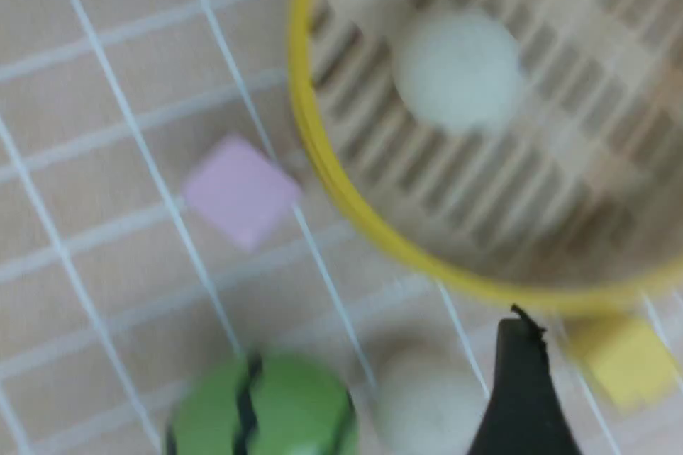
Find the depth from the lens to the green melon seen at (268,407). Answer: Approx. 9 in.
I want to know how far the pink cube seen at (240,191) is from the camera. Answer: Approx. 10 in.
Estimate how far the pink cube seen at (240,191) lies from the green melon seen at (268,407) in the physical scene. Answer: Approx. 3 in.
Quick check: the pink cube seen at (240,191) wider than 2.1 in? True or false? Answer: False.
